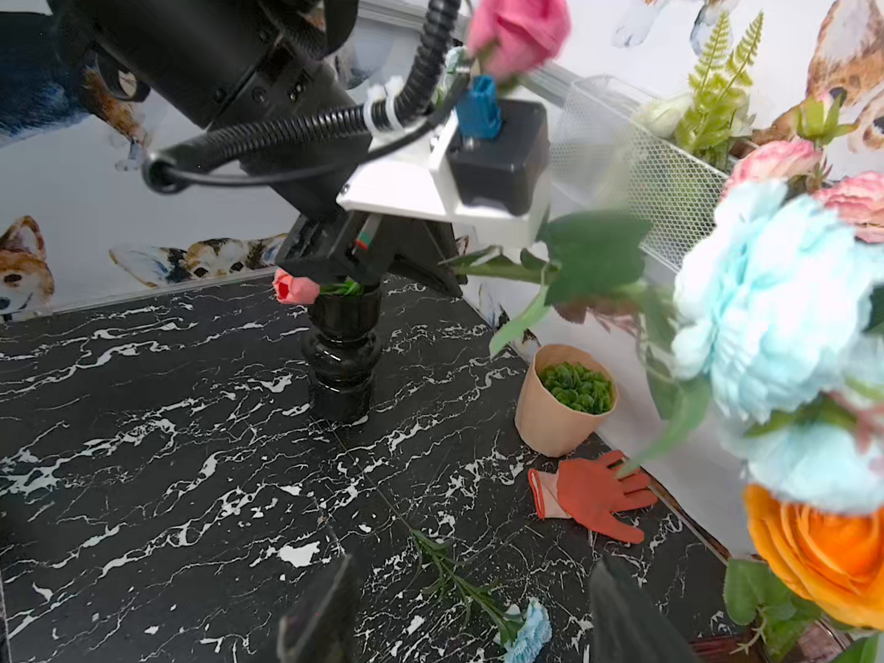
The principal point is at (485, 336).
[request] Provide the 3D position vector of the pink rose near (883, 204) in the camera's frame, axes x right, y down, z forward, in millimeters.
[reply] 273, -85, 276
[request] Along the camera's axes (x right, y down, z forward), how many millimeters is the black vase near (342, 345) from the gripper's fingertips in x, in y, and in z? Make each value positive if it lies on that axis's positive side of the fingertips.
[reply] -155, -46, 386
